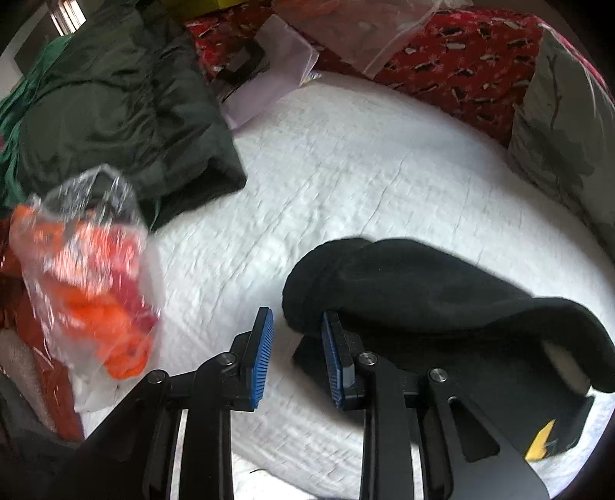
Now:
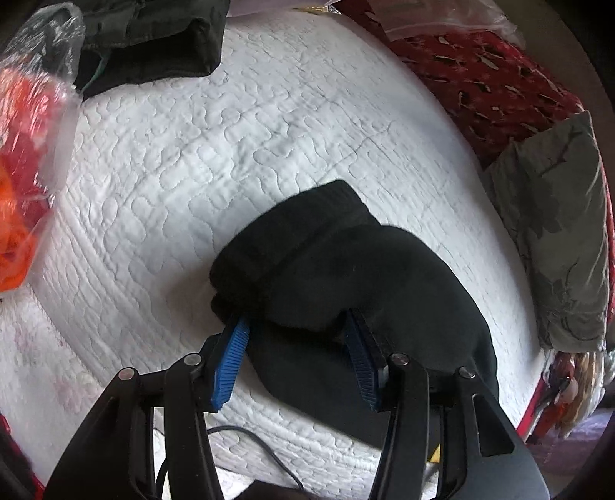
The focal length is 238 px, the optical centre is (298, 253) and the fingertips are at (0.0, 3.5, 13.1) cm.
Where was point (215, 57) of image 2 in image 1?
[241, 174]
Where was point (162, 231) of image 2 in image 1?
[248, 320]
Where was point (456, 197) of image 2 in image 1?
[485, 199]
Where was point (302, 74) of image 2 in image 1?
[314, 157]
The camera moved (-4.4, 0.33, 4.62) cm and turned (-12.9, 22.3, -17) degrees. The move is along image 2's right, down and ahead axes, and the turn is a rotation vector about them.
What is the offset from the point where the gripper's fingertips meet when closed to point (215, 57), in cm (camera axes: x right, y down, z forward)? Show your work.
In image 1: (241, 174)
Lens distortion: too large to triangulate
Depth ≈ 15.1 cm
Right of the camera ≈ -7.6 cm
Down from the camera ≈ -17.9 cm
From the fingertips = (right, down, depth) - fingertips = (-7.6, -17.9, 15.1) - (0.0, 3.5, 13.1) = (-7.6, -21.4, 2.0) cm
Would closing now pinch that exact spot? no
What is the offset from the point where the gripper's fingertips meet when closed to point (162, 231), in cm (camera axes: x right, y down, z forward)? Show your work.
In image 1: (248, 320)
Lens distortion: too large to triangulate
Depth ≈ 13.8 cm
Right of the camera ≈ -9.0 cm
Down from the camera ≈ -1.5 cm
From the fingertips = (right, down, depth) - fingertips = (-9.0, -1.5, 13.8) - (0.0, 3.5, 13.1) = (-9.0, -5.0, 0.7) cm
Would closing now pinch that exact spot? no
